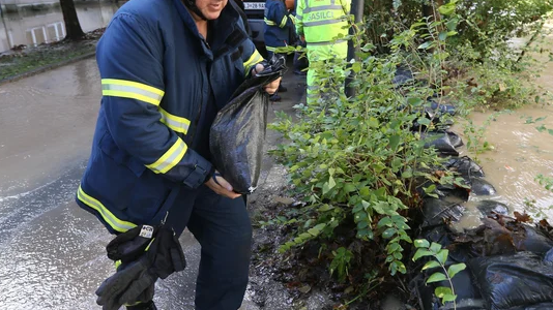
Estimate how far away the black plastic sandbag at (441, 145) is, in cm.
339.8
